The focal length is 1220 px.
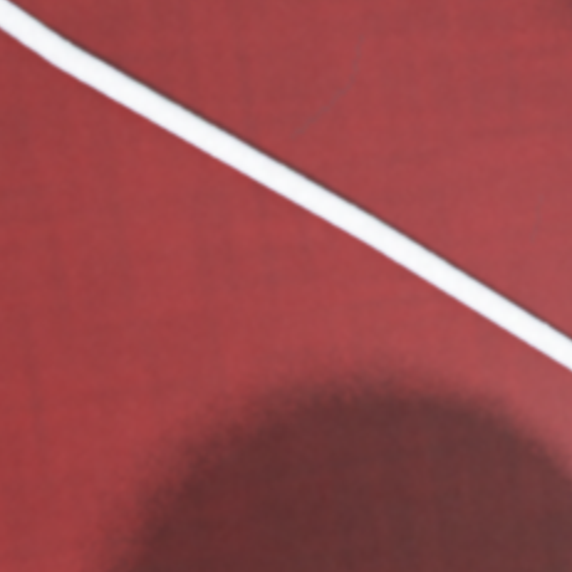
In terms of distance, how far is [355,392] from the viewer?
185 millimetres

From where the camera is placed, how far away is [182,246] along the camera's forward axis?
0.599ft

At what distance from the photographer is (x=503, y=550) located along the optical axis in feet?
0.616

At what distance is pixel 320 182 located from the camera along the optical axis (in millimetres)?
185

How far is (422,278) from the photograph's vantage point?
0.613 ft

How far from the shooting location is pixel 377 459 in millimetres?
186

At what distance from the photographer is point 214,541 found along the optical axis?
0.599ft
